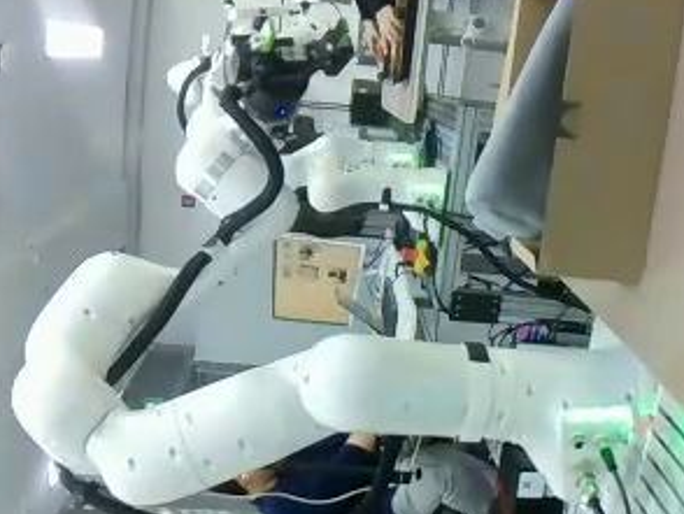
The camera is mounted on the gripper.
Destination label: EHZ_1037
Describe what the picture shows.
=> The sideways photo shows robot arms with black cables in a workspace, with a cardboard box holding something grey and people partly visible in the background.
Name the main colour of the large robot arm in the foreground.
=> The arm is white.
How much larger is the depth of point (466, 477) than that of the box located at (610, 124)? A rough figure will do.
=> It's 223 cm farther away.
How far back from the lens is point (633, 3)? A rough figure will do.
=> Around 57 cm.
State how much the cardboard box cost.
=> The photo can't show its price.
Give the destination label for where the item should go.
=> EHZ_1037
